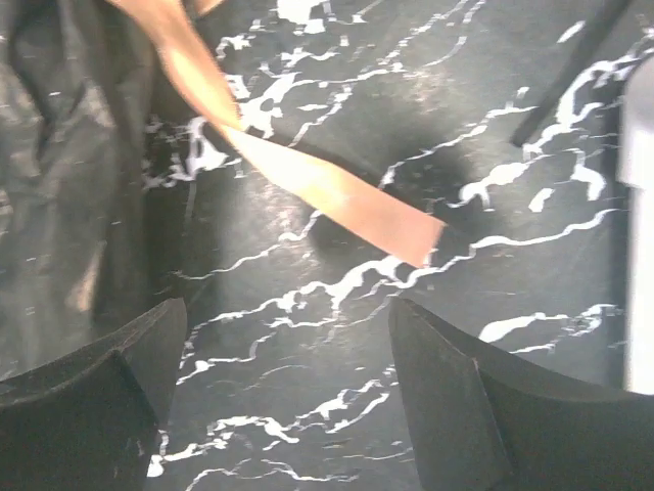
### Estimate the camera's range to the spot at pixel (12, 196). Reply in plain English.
It's about 20.2 cm away.

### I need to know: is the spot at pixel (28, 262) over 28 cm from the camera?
Nope

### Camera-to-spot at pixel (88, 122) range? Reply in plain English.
Around 14.9 cm.

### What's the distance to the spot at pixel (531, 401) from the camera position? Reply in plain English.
Around 6.6 cm.

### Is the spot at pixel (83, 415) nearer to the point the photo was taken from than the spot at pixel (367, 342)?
Yep

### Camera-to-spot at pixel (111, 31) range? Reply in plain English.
Looks like 15.7 cm.

